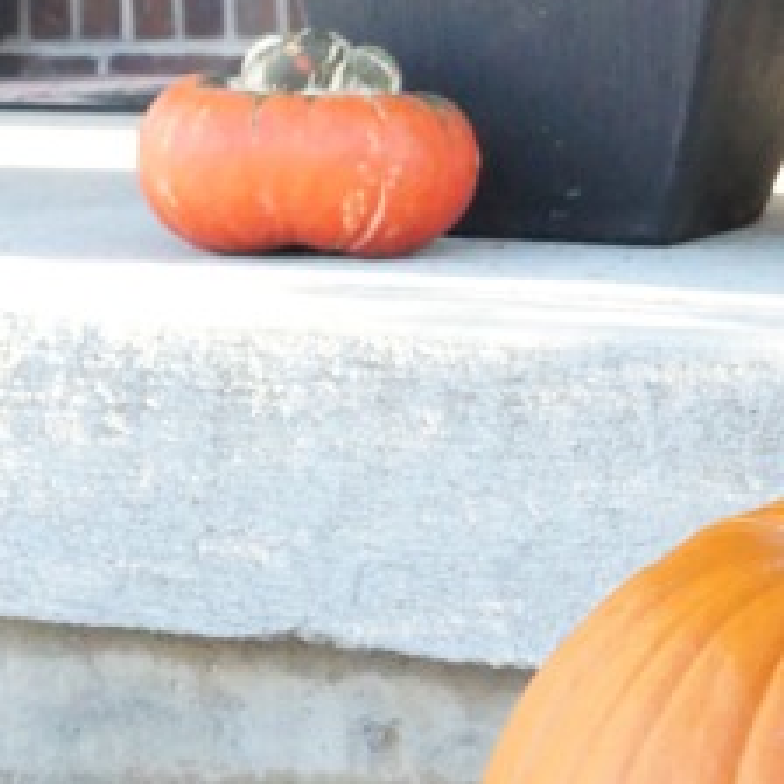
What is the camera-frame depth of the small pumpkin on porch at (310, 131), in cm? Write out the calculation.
Opposite edges: (137, 142), (481, 148)
True span across the view: about 26.8 cm
Span in pixels = sqrt((481 - 137)^2 + (148 - 142)^2) = 344 px
Focal length: about 2500 px
Distance from the camera = focal length * true span / span in pixels = 2500 * 26.8 / 344 = 194.8 cm
